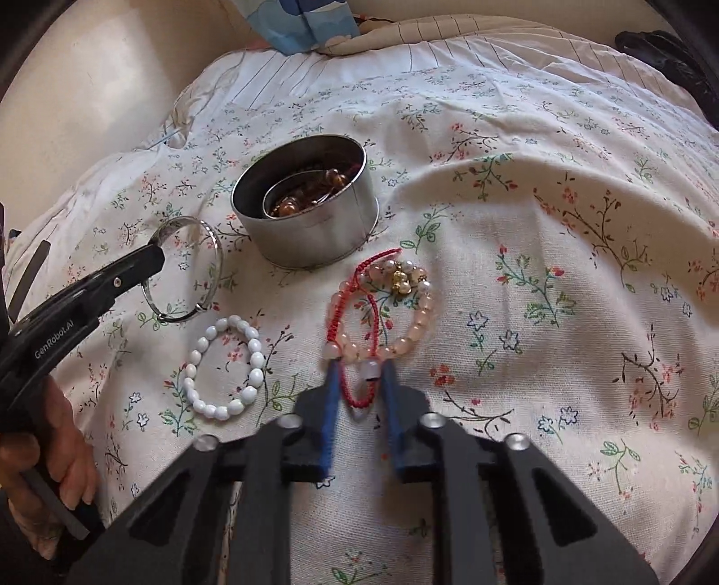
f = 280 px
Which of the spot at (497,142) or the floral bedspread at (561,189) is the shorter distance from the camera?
The floral bedspread at (561,189).
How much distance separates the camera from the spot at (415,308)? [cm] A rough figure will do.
14cm.
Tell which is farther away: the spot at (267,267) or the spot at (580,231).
The spot at (267,267).
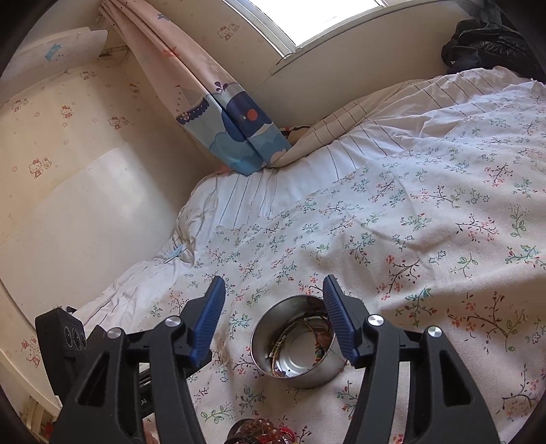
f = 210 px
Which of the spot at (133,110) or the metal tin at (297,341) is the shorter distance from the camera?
The metal tin at (297,341).
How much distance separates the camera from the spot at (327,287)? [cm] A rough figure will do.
11cm.
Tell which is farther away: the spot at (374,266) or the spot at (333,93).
The spot at (333,93).
